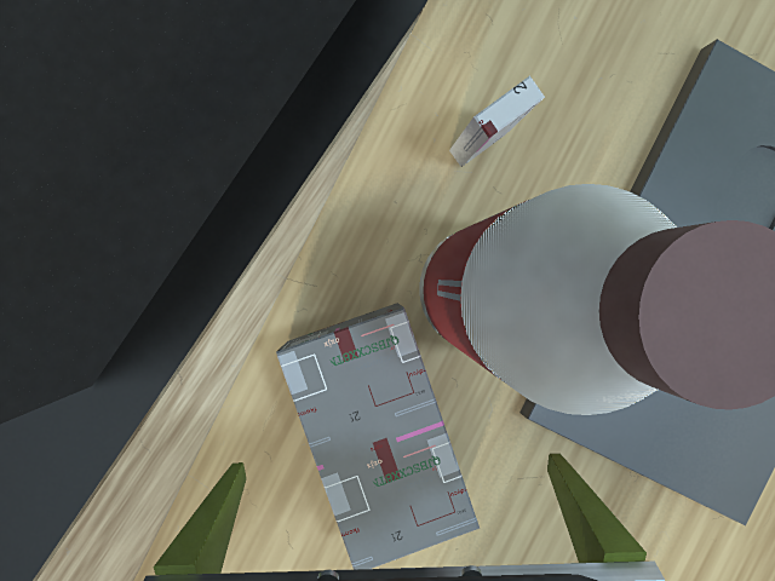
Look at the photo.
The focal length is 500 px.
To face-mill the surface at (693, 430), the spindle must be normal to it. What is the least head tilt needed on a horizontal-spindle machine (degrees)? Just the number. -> 90
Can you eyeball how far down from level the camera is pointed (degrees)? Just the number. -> 86
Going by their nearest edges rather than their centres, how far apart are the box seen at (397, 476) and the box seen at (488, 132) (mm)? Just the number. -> 71
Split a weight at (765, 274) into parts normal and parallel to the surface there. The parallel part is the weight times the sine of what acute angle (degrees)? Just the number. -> 0
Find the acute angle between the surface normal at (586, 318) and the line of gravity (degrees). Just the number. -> 63
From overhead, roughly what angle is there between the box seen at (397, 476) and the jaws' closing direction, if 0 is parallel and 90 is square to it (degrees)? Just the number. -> 73
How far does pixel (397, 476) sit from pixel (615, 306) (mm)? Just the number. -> 144
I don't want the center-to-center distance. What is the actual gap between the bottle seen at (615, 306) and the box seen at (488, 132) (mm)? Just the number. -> 29
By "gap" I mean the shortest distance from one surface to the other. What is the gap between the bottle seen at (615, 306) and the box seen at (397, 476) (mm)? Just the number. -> 10
